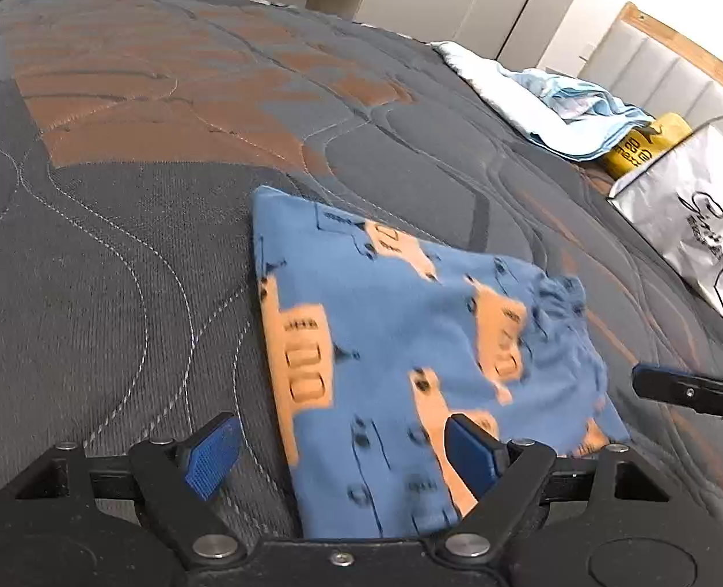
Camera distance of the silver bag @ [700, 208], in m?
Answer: 0.560 m or so.
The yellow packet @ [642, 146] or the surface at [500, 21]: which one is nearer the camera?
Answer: Going with the yellow packet @ [642, 146].
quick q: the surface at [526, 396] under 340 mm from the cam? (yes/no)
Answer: yes
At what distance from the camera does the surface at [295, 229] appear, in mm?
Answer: It's 247 mm away.
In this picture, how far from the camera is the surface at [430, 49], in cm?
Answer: Estimated at 110.0 cm.
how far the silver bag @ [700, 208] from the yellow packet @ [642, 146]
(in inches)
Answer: About 12.6 in, straight-line.
